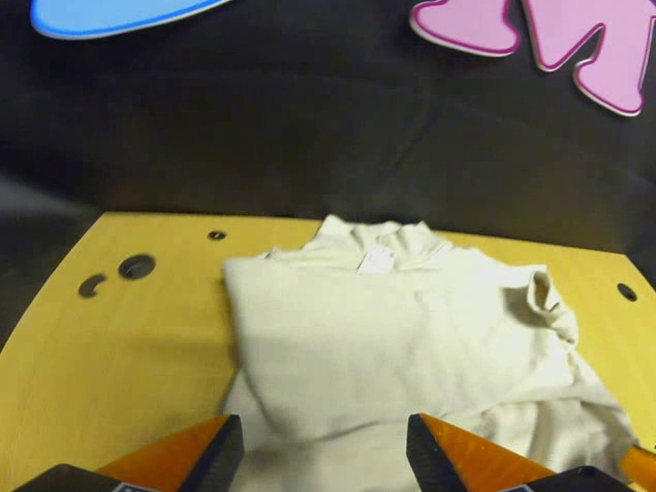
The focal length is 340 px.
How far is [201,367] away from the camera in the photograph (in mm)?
280

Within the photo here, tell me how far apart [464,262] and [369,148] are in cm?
21.8

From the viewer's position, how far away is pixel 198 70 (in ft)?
0.915

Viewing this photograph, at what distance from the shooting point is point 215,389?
263mm

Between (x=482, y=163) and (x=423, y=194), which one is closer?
(x=482, y=163)

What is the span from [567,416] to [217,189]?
530 millimetres

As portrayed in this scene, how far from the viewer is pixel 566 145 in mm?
336

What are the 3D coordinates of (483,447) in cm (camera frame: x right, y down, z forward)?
(6.0, 8.4, 9.3)

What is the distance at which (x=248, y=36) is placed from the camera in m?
0.253

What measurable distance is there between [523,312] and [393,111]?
0.303m

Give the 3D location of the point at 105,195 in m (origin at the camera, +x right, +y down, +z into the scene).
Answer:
(-0.342, -0.098, 0.425)

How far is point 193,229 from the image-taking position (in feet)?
1.512

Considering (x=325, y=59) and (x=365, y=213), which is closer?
(x=325, y=59)

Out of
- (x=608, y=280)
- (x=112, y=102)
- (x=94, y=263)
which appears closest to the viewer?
(x=112, y=102)

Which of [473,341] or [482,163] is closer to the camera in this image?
[473,341]

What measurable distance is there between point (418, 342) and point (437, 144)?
0.259 metres

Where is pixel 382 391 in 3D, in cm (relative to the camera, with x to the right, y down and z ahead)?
(4.9, 14.6, 26.6)

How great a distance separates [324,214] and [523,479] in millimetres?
452

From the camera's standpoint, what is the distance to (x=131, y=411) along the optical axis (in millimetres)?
225

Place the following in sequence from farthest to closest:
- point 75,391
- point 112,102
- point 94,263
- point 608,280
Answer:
point 608,280, point 94,263, point 112,102, point 75,391

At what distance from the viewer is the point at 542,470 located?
0.067 meters

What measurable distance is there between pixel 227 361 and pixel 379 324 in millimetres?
161

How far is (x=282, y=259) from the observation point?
0.388 m
